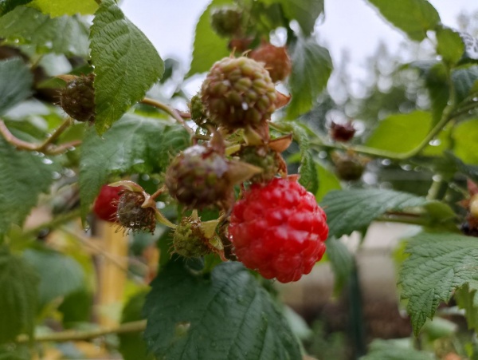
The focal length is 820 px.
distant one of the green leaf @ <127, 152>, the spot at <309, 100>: The spot at <309, 100>
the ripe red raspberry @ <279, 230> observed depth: 15.3 centimetres
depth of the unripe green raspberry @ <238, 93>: 15.0 centimetres
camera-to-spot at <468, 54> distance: 21.4 centimetres
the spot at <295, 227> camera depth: 15.4 centimetres
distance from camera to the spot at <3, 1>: 16.2 centimetres
